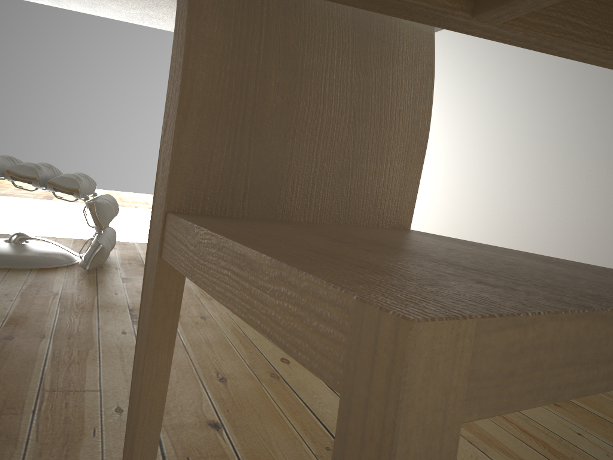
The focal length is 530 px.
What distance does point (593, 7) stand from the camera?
1.46ft

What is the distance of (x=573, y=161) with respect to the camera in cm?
439

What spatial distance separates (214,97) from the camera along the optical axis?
1.83 ft

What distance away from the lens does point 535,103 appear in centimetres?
483

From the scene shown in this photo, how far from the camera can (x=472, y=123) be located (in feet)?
18.5

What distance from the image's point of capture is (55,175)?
2459 millimetres

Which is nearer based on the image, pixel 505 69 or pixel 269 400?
pixel 269 400

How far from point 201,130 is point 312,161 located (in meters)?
0.14

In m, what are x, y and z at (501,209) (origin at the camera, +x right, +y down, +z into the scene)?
(1.88, -0.05, 5.11)

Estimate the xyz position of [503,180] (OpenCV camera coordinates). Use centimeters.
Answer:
(190, -32, 512)

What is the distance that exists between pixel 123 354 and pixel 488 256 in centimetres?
109

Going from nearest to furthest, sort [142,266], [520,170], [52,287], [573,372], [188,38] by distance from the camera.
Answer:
[573,372], [188,38], [52,287], [142,266], [520,170]

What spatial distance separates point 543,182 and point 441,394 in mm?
4894

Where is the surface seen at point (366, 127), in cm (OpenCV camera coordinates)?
(8, -11, 67)

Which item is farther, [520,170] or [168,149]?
[520,170]

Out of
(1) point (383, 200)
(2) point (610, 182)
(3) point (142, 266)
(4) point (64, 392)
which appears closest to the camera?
(1) point (383, 200)

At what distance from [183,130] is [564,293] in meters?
0.38

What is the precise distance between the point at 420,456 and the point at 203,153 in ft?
1.35

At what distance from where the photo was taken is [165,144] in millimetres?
565

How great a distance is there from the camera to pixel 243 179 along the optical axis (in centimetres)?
59

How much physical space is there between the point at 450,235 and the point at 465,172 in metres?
0.70

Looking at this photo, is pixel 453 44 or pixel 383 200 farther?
pixel 453 44

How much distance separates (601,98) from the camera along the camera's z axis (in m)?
4.20
